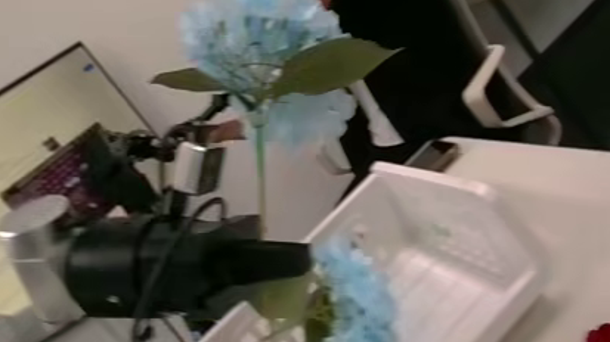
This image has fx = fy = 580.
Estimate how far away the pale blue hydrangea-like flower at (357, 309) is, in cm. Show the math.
True size ≈ 7.3 cm
Opposite edges: (334, 312), (396, 306)
Apparent size = √((396 - 334)² + (312 - 306)²) = 62 px
Depth = focal length · true size / apparent size = 580 · 7.3 / 62 = 68.3 cm
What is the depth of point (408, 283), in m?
0.72
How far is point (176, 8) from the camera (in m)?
2.31
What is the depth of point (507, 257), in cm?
59.5
